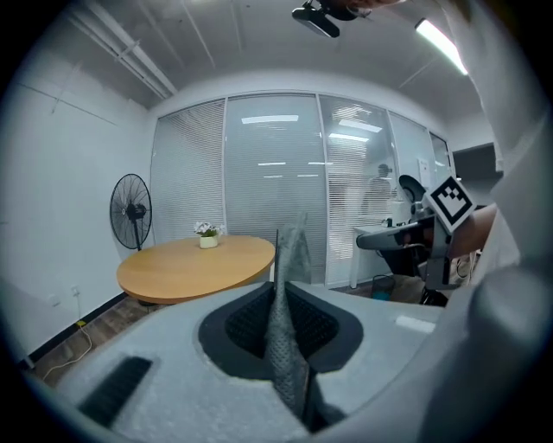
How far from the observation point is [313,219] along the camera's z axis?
135.1cm

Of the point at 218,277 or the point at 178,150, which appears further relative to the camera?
the point at 178,150

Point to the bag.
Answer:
(289,346)

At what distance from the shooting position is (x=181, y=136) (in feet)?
4.086

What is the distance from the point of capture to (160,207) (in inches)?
51.83

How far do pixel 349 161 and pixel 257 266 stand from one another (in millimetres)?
1460

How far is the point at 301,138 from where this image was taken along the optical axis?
4.169ft

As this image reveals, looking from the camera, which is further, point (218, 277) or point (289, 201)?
point (289, 201)

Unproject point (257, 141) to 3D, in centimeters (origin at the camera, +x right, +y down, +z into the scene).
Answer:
(-20.4, -81.8, 126.7)

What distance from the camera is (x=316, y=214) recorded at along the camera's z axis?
53.03 inches

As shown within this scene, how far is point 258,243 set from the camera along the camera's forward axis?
0.950 m

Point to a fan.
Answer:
(130, 212)

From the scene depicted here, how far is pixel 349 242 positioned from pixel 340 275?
422mm

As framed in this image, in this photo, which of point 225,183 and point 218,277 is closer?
point 218,277

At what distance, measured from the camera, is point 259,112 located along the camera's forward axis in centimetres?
123.5

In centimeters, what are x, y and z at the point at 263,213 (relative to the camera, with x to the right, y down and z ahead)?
(-13.6, -4.9, 133.7)

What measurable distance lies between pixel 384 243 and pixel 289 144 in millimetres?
1387

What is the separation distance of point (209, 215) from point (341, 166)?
155.2 centimetres

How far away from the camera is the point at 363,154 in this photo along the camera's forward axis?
129.6 cm

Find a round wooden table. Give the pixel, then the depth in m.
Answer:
[194, 265], 0.559 m
